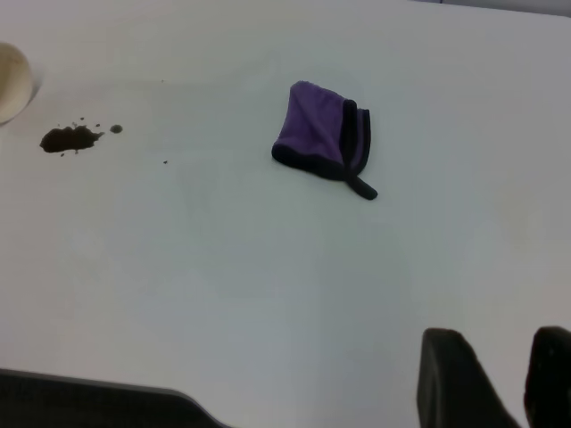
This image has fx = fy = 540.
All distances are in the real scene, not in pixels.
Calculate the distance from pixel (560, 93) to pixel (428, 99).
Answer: 16.2 cm
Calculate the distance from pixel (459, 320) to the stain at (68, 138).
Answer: 45.7 cm
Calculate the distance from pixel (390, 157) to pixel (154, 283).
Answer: 28.9 cm
